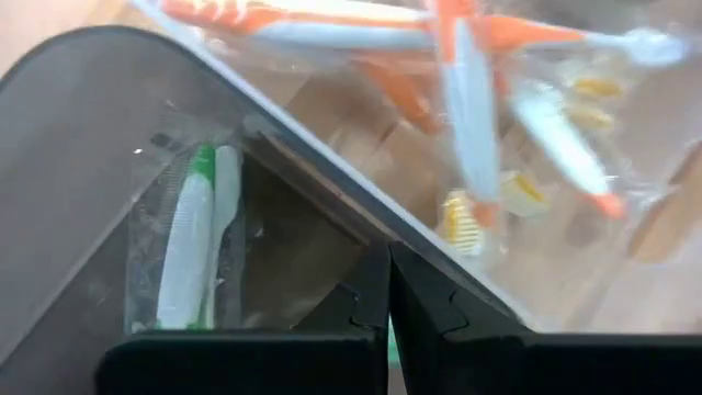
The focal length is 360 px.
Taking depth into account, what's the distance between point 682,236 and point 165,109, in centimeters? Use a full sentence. Between point 682,236 and point 165,109, the distance is 27.0 centimetres.
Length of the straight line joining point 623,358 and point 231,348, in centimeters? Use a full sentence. A string stretched from point 623,358 to point 231,348 would measure 3.9 centimetres.
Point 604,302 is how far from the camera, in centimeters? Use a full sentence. In camera coordinates, point 604,302 has a depth of 18.7 centimetres.
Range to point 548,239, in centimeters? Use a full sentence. Point 548,239 is at a depth of 18.1 centimetres.
